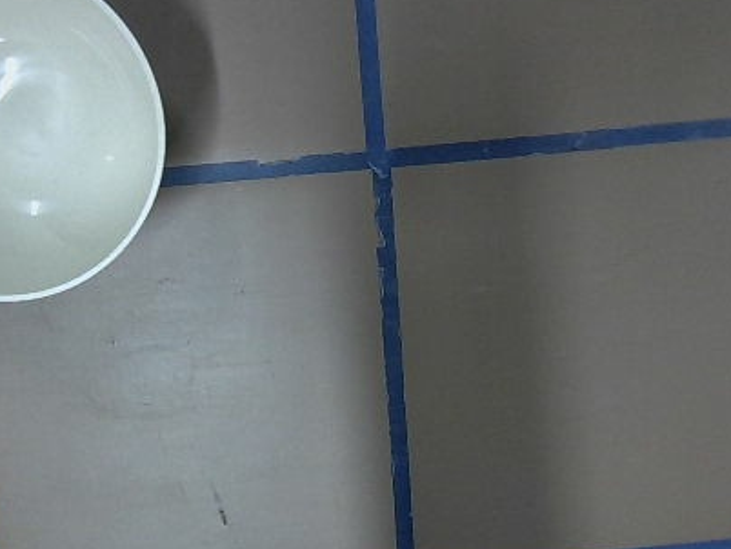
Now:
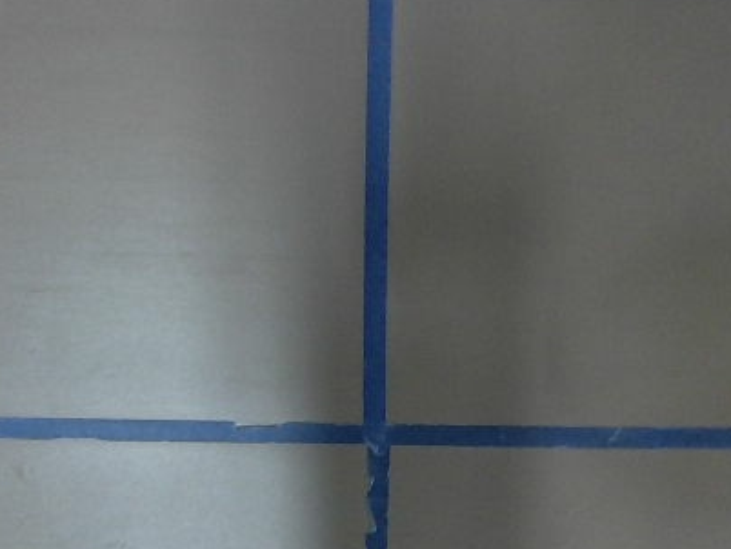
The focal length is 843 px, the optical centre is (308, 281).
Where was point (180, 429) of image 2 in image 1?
[211, 171]
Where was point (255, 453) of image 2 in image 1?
[277, 187]
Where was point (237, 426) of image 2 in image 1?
[260, 163]
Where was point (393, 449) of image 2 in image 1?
[394, 171]
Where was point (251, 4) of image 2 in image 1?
out of view
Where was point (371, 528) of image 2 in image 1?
[381, 243]
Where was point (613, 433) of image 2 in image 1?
[580, 138]
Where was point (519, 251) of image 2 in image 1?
out of view
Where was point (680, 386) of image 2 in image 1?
[634, 90]
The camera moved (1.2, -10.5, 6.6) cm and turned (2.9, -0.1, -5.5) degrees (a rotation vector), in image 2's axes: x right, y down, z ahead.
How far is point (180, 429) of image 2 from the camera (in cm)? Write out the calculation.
In image 1: (211, 171)
Lens distortion: small
With the camera's turn undone = (211, 171) rotated by (-2.9, 0.1, 5.5) degrees = (222, 205)
Disparity in y = 205 - 429 = -224 px
Pixels from centre = 205 - 281 = -76 px
Depth = (focal length * move down - pixels from centre * move ahead) / disparity = (843 * (-10.5) - (-76) * 6.6) / (-224) = (-8851.5 - (-501.6)) / (-224) = -8349.9 / (-224) = 37.3 cm
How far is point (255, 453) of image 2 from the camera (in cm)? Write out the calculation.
In image 1: (277, 187)
Lens distortion: small
With the camera's turn undone = (277, 187) rotated by (-2.9, 0.1, 5.5) degrees = (286, 227)
Disparity in y = 227 - 453 = -226 px
Pixels from centre = 227 - 281 = -54 px
Depth = (focal length * move down - pixels from centre * move ahead) / disparity = (843 * (-10.5) - (-54) * 6.6) / (-226) = (-8851.5 - (-356.4)) / (-226) = -8495.1 / (-226) = 37.6 cm
